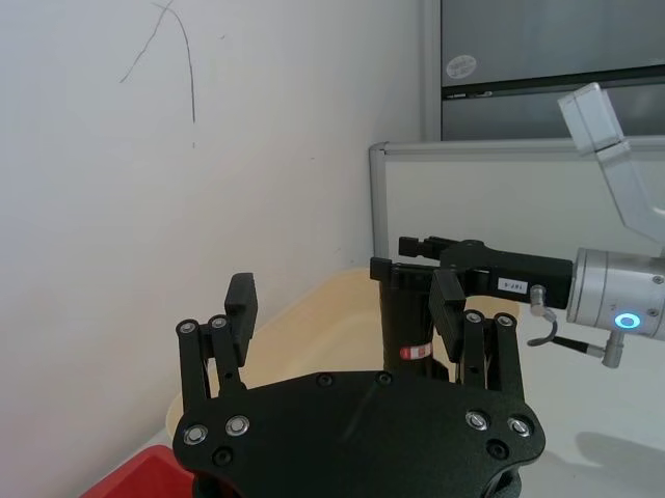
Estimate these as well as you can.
Farther one, pixel (311, 251) or pixel (232, 322)?
1. pixel (311, 251) 2. pixel (232, 322)
1
Depth-wise, pixel (564, 416) or pixel (399, 70): which comes first?
1. pixel (399, 70) 2. pixel (564, 416)
2
What distance separates pixel (184, 451) from the camera?
1. 5.5 cm 2. 9.9 cm
2
Depth reading at pixel (649, 73)?
1. 38.8 cm 2. 71.7 cm
2
Measure how far pixel (564, 416) and pixel (649, 73) are from each other.
1. 303.5 cm 2. 656.2 cm 3. 64.9 cm 4. 140.3 cm
3
distance from camera to pixel (227, 186)?
1. 86.2 cm 2. 163.6 cm 3. 45.4 cm 4. 310.6 cm
3
